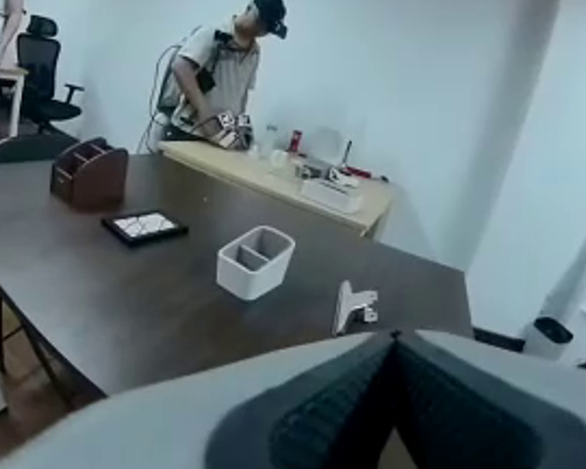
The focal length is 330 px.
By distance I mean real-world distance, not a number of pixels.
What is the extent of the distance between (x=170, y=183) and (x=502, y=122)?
1.870m

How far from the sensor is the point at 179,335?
0.508 meters

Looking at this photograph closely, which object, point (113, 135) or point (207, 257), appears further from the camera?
point (113, 135)

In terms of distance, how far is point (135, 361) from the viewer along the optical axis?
445 mm

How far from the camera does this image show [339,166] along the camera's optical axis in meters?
1.911

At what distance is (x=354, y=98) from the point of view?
2.030 metres

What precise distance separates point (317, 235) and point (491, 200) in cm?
150.2

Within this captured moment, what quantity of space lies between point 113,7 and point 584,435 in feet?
12.996

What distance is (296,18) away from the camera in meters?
2.046

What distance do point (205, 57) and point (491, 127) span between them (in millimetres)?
1733

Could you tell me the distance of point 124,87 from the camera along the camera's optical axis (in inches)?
113.18

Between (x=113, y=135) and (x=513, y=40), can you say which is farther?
(x=113, y=135)

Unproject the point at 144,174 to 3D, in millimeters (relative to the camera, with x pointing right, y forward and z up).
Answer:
(-485, 1070, 178)

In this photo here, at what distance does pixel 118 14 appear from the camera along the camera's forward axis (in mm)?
2749

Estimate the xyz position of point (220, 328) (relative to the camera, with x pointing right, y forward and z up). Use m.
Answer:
(-0.118, 0.542, -0.149)

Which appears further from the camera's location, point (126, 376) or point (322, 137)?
point (322, 137)

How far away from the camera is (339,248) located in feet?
3.026

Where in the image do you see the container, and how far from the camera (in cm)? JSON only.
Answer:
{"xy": [255, 261], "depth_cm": 65.7}
